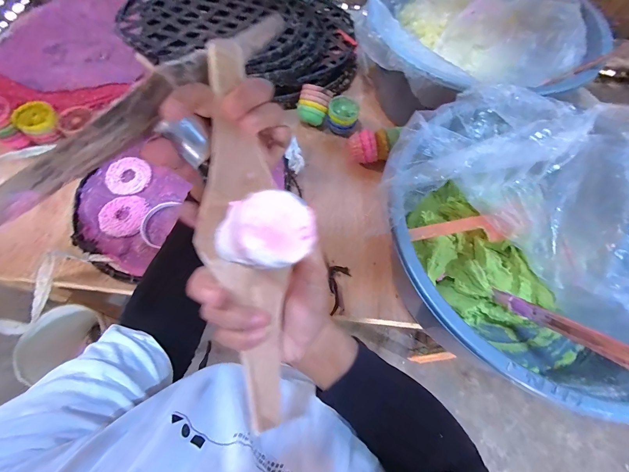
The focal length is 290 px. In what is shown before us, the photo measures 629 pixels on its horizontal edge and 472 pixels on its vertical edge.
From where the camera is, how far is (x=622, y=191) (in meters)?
0.39

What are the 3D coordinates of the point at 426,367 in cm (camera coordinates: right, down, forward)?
(48.5, 56.8, 127.1)

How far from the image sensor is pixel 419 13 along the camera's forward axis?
0.58 metres

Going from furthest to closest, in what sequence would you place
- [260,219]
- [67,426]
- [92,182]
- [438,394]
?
[438,394]
[92,182]
[67,426]
[260,219]

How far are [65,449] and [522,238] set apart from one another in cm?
53.0

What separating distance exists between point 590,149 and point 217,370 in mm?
587

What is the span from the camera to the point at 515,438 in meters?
1.15

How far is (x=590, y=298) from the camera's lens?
39.6 cm

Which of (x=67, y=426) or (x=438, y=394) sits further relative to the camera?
(x=438, y=394)

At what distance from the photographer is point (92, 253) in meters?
0.48

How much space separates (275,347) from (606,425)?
1622 millimetres

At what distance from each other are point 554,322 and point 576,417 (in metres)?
1.27

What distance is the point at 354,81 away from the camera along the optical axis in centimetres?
70.1

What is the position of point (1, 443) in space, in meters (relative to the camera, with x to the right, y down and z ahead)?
(-0.199, 0.132, 0.187)

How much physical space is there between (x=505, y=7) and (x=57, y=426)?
2.876 ft

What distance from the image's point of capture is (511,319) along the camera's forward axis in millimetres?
431

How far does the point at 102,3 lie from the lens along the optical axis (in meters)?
0.73

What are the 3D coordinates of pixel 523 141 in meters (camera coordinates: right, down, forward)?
(0.244, -0.110, 0.344)

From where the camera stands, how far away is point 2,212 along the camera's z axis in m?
0.17

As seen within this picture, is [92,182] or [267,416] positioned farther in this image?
[92,182]

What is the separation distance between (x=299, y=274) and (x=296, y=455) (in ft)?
0.51

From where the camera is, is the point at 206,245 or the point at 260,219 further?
the point at 206,245

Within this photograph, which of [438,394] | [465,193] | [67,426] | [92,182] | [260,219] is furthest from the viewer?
[438,394]
